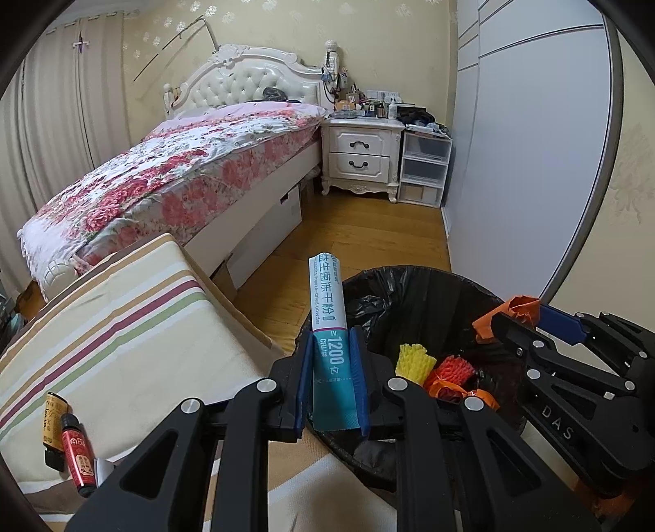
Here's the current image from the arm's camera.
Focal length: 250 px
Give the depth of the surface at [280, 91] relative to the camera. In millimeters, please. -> 1550 mm
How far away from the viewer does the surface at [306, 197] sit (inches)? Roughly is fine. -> 63 in
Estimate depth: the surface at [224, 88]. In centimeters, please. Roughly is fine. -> 162 cm
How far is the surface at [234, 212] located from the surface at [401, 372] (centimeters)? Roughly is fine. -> 81 cm
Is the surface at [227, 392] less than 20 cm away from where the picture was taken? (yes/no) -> yes
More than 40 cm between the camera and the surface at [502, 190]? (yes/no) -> yes
